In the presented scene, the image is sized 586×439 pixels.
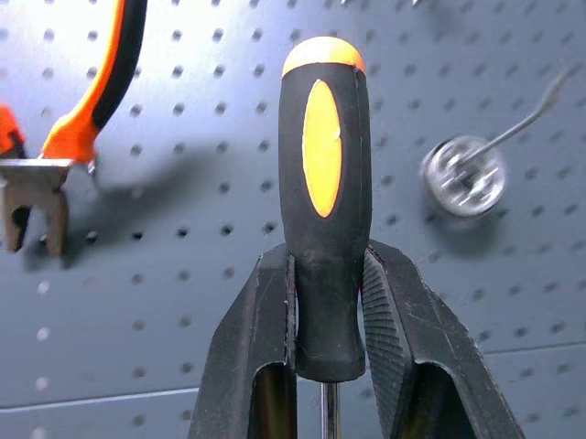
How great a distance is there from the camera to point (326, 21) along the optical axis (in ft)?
0.812

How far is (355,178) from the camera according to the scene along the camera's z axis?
8.5 centimetres

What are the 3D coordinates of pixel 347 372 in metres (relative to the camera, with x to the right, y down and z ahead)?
(0.013, 0.036, 0.086)

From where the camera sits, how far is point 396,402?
0.206 ft

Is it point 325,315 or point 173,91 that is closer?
point 325,315

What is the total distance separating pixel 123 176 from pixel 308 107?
16.4cm

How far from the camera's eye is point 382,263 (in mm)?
82

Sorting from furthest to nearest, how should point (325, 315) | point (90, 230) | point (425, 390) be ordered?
1. point (90, 230)
2. point (325, 315)
3. point (425, 390)

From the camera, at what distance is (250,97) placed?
9.15 inches

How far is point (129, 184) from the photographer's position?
212 millimetres

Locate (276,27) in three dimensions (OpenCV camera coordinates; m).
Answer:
(-0.011, -0.133, 0.244)

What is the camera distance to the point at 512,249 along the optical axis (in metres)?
0.230

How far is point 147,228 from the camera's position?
0.688 ft

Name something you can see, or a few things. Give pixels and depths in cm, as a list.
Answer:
- black-and-orange screwdriver [322,192]: 8.5 cm

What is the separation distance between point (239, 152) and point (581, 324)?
248 mm

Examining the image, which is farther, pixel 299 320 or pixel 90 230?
pixel 90 230

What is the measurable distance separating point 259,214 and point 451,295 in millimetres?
129

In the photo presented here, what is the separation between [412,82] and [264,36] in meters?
0.105
